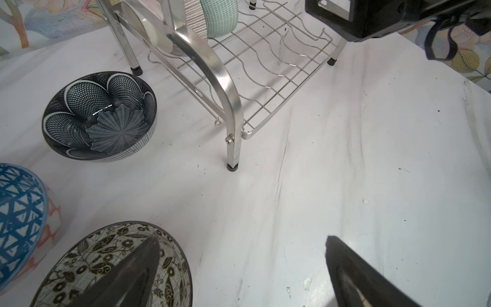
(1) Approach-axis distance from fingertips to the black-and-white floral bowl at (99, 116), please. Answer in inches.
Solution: About 6.7 inches
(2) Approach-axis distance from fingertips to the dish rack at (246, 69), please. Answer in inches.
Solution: About 11.8 inches
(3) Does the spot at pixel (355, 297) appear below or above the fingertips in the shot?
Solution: Below
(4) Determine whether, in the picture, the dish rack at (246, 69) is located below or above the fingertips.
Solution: Above
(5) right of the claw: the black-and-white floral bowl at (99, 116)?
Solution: No
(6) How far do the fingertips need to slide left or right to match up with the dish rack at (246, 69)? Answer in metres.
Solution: Right: 0.011 metres
